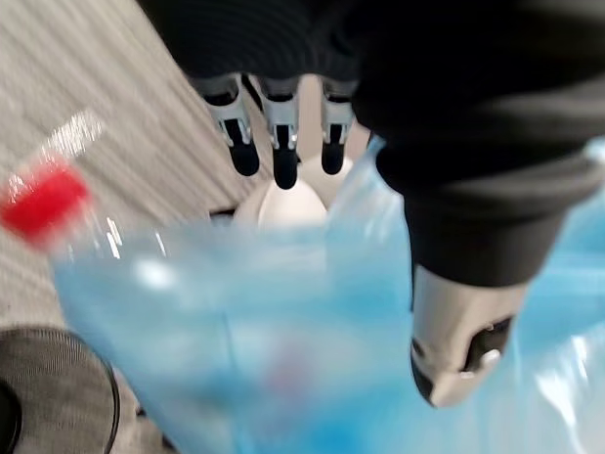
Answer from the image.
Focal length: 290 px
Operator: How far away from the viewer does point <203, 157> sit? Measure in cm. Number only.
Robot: 120.1
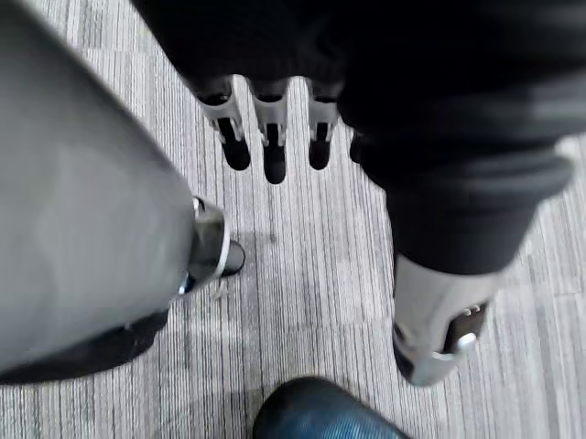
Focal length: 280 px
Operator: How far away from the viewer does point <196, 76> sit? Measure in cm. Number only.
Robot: 9.0
